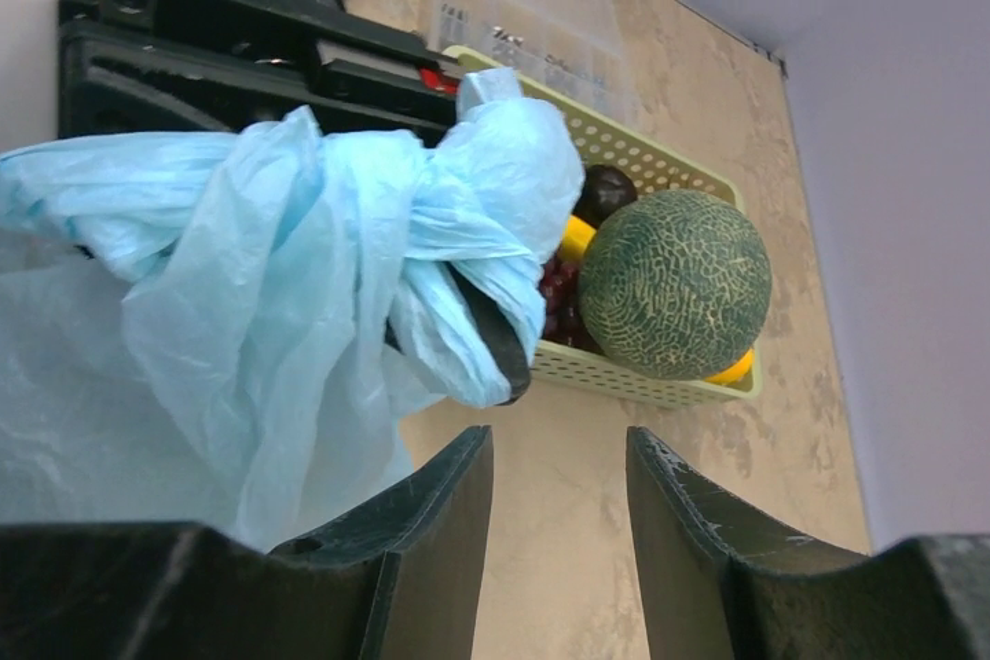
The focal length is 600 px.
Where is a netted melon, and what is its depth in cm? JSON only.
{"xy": [675, 268], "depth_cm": 32.6}
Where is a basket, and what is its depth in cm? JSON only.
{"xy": [607, 143], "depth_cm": 49.7}
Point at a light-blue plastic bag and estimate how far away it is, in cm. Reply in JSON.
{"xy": [198, 391], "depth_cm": 12.6}
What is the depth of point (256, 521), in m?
0.144
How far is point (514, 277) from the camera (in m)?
0.172
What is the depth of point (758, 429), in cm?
59.3
